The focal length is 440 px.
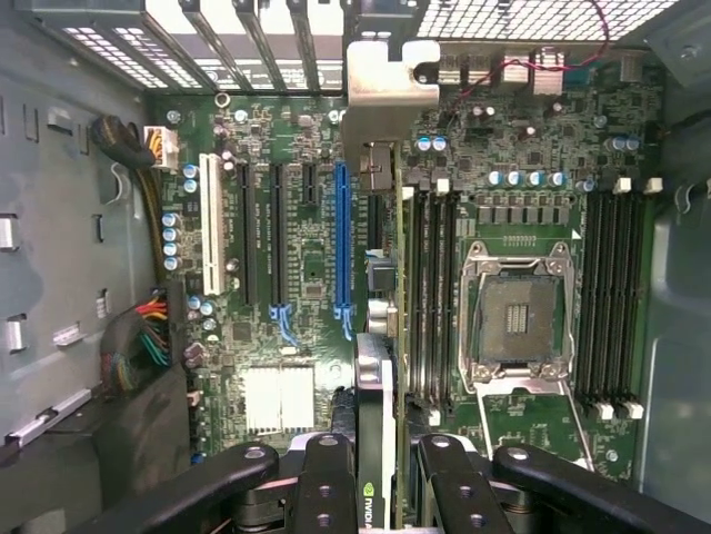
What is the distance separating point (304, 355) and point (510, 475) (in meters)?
0.208

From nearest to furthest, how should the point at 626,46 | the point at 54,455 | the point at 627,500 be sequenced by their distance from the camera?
the point at 627,500
the point at 54,455
the point at 626,46

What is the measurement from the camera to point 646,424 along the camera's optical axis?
0.977ft

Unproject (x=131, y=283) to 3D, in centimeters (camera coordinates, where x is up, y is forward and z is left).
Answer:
(-0.6, 25.4, 13.0)

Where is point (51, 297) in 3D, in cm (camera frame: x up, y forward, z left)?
(-1.1, 18.5, 13.0)

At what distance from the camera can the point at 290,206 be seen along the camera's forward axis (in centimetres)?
28.0

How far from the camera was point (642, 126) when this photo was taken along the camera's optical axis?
28.1 cm

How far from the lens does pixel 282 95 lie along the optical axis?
0.896ft

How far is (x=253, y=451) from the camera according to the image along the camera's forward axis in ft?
0.324

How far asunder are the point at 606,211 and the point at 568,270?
0.145 ft

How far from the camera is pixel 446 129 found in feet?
0.908

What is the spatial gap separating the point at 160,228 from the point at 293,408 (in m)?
0.146

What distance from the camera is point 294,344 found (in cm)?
28.8

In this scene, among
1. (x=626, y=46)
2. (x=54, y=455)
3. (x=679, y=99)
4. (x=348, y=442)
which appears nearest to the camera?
(x=348, y=442)

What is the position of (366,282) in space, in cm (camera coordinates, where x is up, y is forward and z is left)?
(-0.6, 28.5, -0.7)

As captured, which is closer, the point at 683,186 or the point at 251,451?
the point at 251,451

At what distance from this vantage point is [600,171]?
0.930ft

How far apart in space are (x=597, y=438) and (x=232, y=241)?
0.935 ft

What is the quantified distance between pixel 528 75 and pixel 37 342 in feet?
0.915

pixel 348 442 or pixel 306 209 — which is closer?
pixel 348 442

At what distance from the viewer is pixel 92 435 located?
0.174 m

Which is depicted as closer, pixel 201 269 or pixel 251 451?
pixel 251 451

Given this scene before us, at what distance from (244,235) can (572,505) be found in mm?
235
